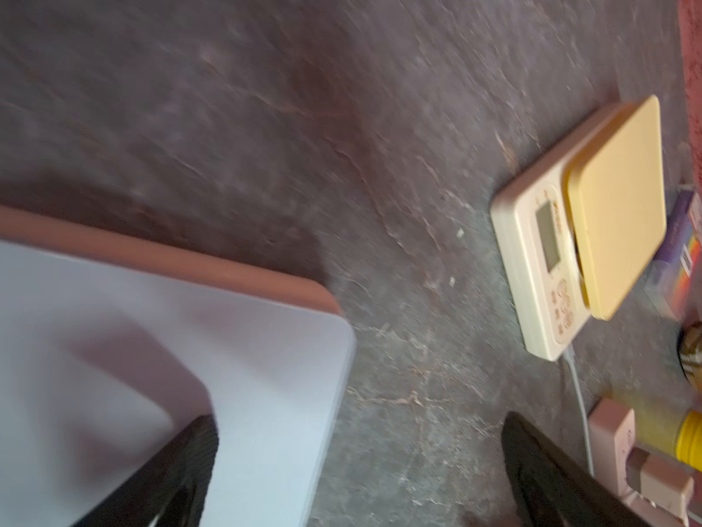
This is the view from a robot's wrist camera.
- What's the camera depth reading for pixel [131, 211]? Roughly is fine.
- 0.11 meters
- Tell me the distance between the camera and pixel [610, 503]. Roughly is fine.
- 0.06 meters
- In this image, is pixel [63, 197] over 0.07 meters away from the camera? True or false?
- true
- Which is farther away in this picture, pixel [163, 200] or pixel [606, 342]?
- pixel [606, 342]
